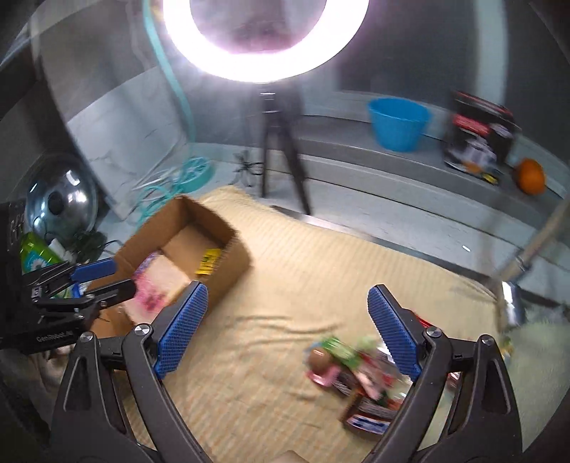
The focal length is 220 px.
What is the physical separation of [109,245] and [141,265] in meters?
0.269

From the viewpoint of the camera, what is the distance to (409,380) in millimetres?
150

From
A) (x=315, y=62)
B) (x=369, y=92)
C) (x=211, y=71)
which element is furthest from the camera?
(x=369, y=92)

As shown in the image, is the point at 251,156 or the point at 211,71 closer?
the point at 211,71

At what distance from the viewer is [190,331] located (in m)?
0.086

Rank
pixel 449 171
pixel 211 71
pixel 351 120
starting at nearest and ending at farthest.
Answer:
pixel 211 71 → pixel 449 171 → pixel 351 120

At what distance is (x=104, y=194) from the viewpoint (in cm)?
52.4

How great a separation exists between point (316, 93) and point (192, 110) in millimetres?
327

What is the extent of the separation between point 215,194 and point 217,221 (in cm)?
14.3

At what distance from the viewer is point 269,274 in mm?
276

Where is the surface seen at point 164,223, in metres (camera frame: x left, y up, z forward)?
(0.199, 0.004, 0.320)

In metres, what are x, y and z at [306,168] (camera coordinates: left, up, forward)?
(-0.040, 0.113, 0.426)

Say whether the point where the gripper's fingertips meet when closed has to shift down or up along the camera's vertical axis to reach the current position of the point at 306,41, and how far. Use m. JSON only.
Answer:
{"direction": "up", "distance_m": 0.240}

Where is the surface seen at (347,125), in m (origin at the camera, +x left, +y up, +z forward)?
(-0.127, 0.204, 0.405)

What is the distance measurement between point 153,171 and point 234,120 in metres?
0.288

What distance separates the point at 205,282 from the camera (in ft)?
0.703

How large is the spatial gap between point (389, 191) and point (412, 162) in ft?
0.226

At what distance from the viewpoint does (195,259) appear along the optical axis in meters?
0.306

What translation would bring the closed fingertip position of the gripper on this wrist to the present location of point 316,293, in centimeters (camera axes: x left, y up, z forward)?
(-3.5, -4.4, 11.9)

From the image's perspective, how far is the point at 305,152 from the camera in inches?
16.26

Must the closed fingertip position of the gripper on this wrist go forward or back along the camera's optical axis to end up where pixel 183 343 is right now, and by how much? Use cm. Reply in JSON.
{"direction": "back", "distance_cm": 5.1}

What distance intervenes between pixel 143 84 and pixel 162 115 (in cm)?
12.0

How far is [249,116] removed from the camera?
0.420 meters

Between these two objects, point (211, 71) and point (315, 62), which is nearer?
point (315, 62)

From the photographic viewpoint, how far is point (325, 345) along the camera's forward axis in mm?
196

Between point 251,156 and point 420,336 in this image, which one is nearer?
point 420,336

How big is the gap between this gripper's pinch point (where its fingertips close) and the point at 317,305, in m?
0.127
